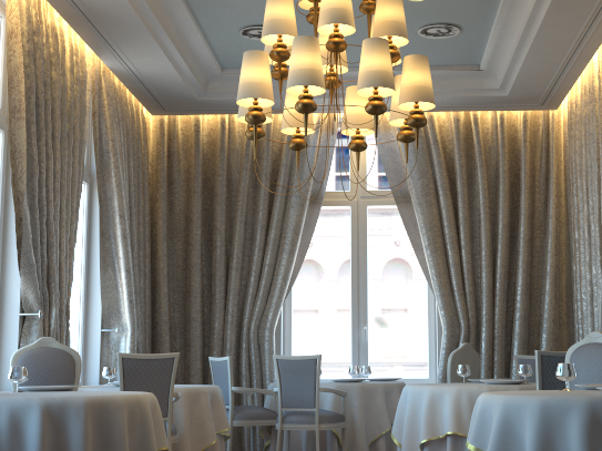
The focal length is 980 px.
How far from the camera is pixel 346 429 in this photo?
957 centimetres

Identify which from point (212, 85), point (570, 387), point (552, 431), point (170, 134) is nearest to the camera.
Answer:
point (552, 431)

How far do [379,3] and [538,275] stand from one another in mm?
5820

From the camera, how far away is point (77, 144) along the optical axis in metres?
9.21

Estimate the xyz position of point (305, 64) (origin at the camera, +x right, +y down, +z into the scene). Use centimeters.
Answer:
(3, -104, 633)

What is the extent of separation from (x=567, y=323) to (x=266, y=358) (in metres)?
3.59

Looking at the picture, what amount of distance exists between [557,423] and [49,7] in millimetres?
5943

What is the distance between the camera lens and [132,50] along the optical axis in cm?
967

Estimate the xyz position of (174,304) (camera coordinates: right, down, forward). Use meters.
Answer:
(-1.52, 0.95, 12.01)

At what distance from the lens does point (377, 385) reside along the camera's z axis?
394 inches

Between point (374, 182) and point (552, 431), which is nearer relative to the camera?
point (552, 431)

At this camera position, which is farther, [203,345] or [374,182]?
[374,182]

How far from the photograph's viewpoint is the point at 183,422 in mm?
8320

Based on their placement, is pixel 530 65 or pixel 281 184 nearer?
pixel 530 65

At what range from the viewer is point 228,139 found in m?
12.2

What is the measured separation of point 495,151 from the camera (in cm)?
1194

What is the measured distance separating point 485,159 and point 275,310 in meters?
3.10

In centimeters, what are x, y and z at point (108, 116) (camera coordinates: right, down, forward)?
(-200, -113, 1034)

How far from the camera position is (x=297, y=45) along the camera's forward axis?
639 cm

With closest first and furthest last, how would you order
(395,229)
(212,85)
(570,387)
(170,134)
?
(570,387), (212,85), (170,134), (395,229)

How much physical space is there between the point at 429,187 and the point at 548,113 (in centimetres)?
176

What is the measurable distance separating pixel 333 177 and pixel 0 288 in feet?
36.3

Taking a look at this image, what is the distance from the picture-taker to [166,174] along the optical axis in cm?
1206
